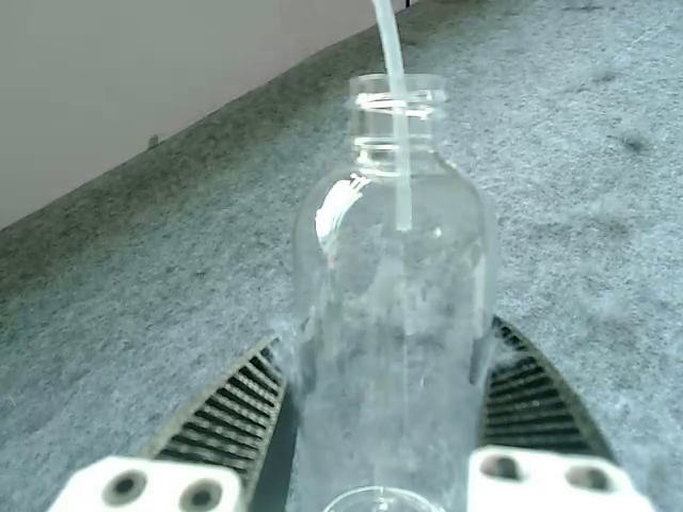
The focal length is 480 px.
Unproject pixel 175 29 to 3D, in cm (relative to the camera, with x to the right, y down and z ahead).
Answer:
(-15.5, -21.1, 45.4)

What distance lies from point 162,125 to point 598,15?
1.507 ft

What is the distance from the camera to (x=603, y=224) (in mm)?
282

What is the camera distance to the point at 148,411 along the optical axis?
247 mm

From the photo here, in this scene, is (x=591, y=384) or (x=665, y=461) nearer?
(x=665, y=461)

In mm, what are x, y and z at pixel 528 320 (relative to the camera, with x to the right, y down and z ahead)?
(95, 33, 243)

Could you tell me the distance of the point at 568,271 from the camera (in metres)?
0.261

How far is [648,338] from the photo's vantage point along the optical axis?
22.4 cm

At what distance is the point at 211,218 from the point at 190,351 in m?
0.123

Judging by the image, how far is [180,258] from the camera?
33.4 centimetres

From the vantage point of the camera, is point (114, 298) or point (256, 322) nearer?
point (256, 322)

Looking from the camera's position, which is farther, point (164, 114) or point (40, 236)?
point (164, 114)

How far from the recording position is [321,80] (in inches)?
19.90

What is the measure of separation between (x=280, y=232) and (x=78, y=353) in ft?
0.471

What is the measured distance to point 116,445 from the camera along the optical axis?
0.236 meters

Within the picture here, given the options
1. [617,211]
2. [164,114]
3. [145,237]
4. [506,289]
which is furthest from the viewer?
[164,114]

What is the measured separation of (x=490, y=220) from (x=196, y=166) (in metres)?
0.256

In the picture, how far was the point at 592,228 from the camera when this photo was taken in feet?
0.921

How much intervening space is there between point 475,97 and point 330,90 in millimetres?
146

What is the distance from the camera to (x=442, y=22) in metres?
0.561

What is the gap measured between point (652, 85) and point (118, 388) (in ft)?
1.433

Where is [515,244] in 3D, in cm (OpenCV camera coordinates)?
(10.3, -0.6, 28.3)

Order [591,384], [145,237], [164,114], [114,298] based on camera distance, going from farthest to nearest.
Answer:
[164,114], [145,237], [114,298], [591,384]
